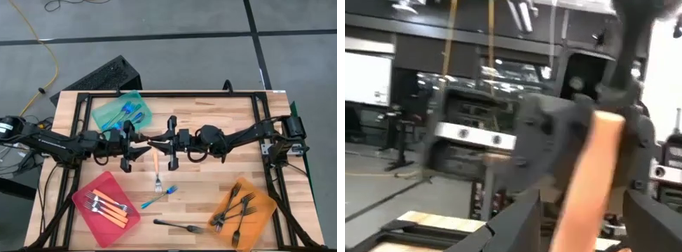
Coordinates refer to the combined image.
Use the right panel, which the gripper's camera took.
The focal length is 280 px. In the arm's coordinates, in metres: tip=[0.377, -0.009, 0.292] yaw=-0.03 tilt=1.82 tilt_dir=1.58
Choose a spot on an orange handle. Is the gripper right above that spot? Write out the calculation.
Orange handle: at (579, 194)
Going straight down, the gripper lands at: (582, 202)
Error right in the image: about -0.001 m
Error up in the image: about 0.001 m
Image right, in the arm's axes = (cos(yaw), sin(yaw)) = (cos(-0.03), sin(-0.03)) = (1.000, -0.030)
Image up, in the arm's axes = (-sin(yaw), cos(yaw)) = (0.030, 1.000)
Move = error right * image right + error up * image up = -0.001 * (1.000, -0.030) + 0.001 * (0.030, 1.000) = (-0.001, 0.001) m
Goal = tip + move = (0.377, -0.009) + (-0.001, 0.001) = (0.376, -0.008) m
Length of the move = sqrt((-0.001)^2 + 0.001^2) = 0.001 m
Lined up (within 0.02 m)? 0.001 < 0.02, so yes
